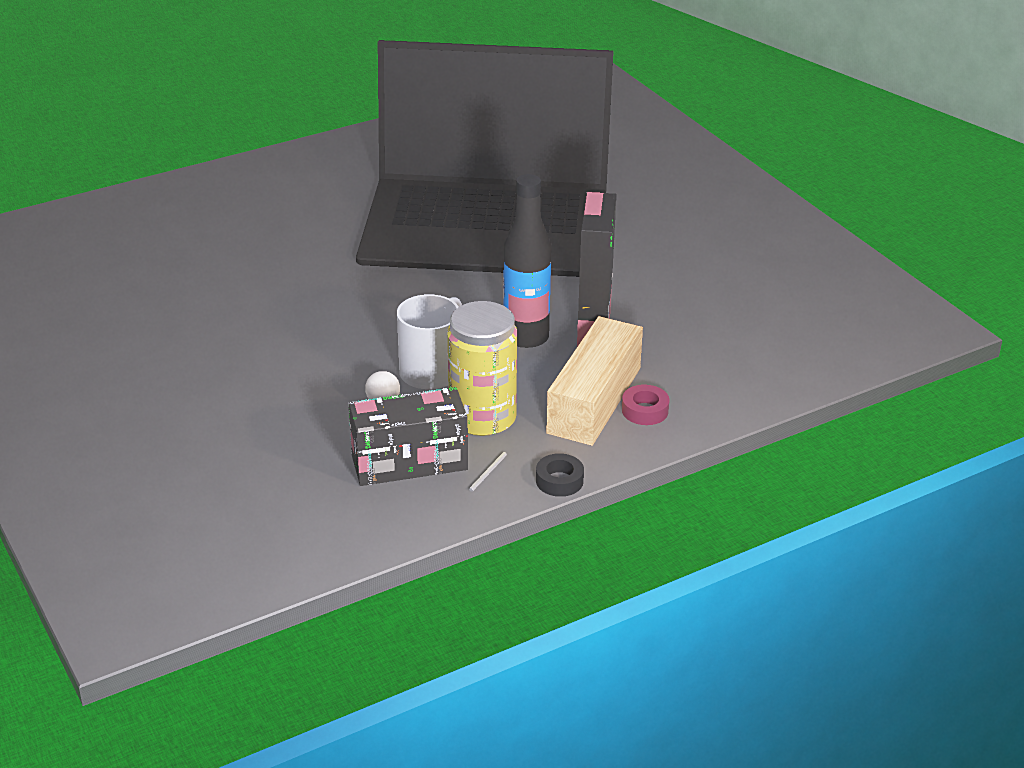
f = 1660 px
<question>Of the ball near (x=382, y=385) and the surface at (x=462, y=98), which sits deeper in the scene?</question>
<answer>The surface at (x=462, y=98), by depth.</answer>
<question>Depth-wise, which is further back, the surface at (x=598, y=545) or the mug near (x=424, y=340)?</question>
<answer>It would be the surface at (x=598, y=545).</answer>
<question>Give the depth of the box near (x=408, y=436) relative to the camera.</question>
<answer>Somewhere near 1.91 m.</answer>
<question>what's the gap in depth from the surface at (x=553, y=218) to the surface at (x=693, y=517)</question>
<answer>The surface at (x=693, y=517) is farther by 0.92 m.</answer>
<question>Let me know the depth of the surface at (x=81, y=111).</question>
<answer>It's roughly 4.69 m from the lens.</answer>
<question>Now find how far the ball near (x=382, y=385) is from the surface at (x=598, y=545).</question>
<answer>Straight line: 1.30 m.</answer>
